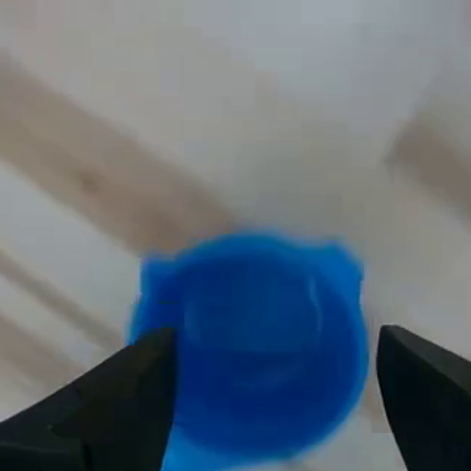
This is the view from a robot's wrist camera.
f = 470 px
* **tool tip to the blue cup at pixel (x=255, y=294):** 8.0 centimeters
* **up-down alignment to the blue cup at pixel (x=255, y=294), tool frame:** 2.1 centimeters down
